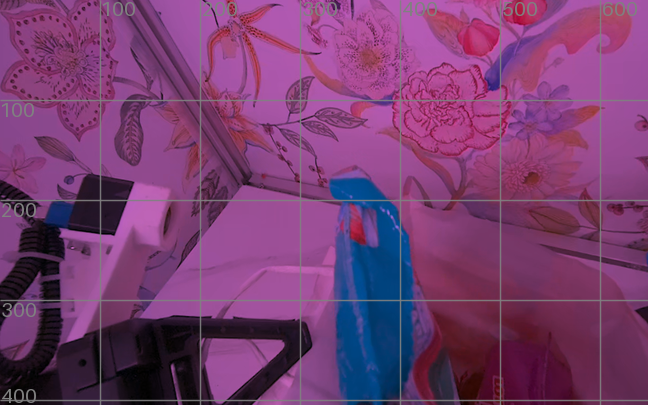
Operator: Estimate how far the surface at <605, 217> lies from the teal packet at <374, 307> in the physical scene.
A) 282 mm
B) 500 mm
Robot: B)
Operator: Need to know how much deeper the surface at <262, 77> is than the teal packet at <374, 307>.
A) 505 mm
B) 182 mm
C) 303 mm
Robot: A)
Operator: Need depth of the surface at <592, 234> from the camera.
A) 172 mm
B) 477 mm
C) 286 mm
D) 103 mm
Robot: B)
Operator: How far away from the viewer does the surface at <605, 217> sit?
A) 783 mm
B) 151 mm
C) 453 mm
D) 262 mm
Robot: C)
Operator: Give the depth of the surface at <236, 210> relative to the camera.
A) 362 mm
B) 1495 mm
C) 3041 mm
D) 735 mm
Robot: D)
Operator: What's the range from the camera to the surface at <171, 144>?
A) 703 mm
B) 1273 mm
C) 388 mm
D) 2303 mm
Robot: A)
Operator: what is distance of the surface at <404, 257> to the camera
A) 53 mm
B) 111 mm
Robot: B)
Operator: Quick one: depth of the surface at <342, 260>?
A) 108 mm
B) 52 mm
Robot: A)
